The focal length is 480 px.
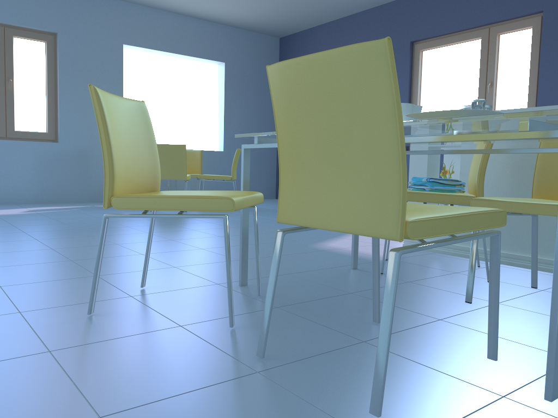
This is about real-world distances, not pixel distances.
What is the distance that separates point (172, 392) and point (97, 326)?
0.50 meters

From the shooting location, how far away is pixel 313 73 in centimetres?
98

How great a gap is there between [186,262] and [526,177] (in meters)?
1.74

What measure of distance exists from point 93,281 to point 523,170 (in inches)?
81.6

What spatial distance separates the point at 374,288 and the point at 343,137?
2.10 ft

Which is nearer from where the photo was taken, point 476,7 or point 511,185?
point 511,185

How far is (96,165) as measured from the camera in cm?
595

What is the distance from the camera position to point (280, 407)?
0.94m

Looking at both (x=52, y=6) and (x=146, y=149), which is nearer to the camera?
(x=146, y=149)

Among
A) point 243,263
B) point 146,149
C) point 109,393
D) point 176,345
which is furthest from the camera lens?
point 243,263

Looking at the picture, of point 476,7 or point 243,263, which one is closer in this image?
point 243,263

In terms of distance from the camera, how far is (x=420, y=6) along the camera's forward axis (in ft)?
17.9

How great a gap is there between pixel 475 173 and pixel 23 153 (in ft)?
16.3

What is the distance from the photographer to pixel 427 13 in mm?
5379

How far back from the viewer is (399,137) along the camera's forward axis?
2.92 ft

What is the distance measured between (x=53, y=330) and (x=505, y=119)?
127cm

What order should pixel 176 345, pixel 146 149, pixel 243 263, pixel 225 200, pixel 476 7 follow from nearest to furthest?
pixel 176 345, pixel 225 200, pixel 146 149, pixel 243 263, pixel 476 7

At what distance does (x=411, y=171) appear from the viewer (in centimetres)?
296

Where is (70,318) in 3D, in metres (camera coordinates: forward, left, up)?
(1.45, 0.63, -0.33)

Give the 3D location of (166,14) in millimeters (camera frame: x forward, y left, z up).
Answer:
(6341, 1477, 2549)

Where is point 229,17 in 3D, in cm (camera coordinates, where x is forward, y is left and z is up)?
(654, 67, 259)

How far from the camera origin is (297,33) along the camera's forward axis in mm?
7150

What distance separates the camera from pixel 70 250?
2593mm
